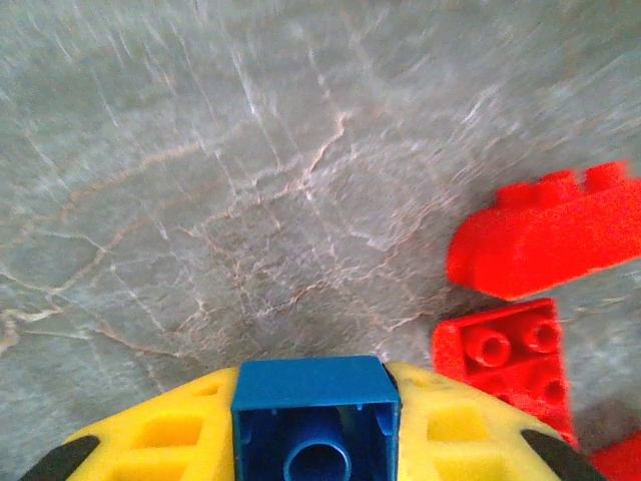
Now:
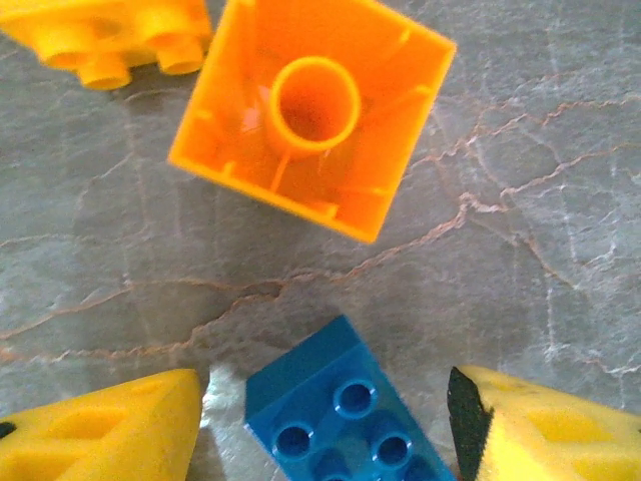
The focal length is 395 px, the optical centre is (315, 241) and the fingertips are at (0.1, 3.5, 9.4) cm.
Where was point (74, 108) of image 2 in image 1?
out of view
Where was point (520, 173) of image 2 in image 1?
[60, 272]
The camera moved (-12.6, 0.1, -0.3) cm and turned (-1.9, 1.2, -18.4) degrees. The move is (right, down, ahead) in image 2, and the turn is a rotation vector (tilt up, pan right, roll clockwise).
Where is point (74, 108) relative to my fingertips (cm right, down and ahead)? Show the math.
In image 1: out of view, so can't triangulate
Estimated depth ≈ 8.8 cm
Right of the camera = (x - centre x) · depth / focal length = (74 - 315) · 8.8 / 395 = -5.4 cm
Down from the camera = (y - centre y) · depth / focal length = (108 - 241) · 8.8 / 395 = -3.0 cm
From the fingertips = (right, down, depth) - fingertips = (-5.4, -3.0, 8.8) - (0.1, 3.5, 9.4) = (-5.5, -6.5, -0.6) cm
If I closed now, would that point be between the fingertips? no
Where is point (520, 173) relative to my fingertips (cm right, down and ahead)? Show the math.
In image 1: (60, 272)
Lens distortion: small
Without the rotation = (60, 272) rotated by (1.9, -1.2, 18.4) degrees = (53, 175)
Parallax in x = 53 - 520 = -467 px
Pixels from centre = 53 - 315 = -262 px
Depth = (focal length · move right - pixels from centre · move ahead) / parallax = (395 · (-12.6) - (-262) · (-0.3)) / (-467) = (-4977 - 78.6) / (-467) = -5055.6 / (-467) = 10.8 cm
Right of the camera = (x - centre x) · depth / focal length = (520 - 315) · 10.8 / 395 = 5.6 cm
Down from the camera = (y - centre y) · depth / focal length = (173 - 241) · 10.8 / 395 = -1.9 cm
From the fingertips = (right, down, depth) - fingertips = (5.6, -1.9, 10.8) - (0.1, 3.5, 9.4) = (5.5, -5.4, 1.4) cm
If I closed now, would that point be between the fingertips? no
